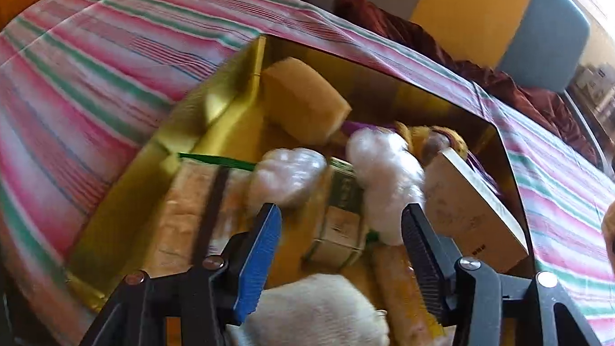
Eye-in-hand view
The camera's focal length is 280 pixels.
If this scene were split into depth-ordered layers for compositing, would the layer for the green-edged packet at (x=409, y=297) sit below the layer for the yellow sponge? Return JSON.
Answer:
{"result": "no"}
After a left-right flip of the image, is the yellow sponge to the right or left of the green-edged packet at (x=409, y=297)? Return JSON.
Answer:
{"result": "right"}
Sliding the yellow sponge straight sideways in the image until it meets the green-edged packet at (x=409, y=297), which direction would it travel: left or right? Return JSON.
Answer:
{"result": "right"}
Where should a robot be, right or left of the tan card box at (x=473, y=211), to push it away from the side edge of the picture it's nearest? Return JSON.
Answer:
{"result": "right"}
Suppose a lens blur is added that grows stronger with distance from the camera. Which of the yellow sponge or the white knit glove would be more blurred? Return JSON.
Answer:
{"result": "the yellow sponge"}
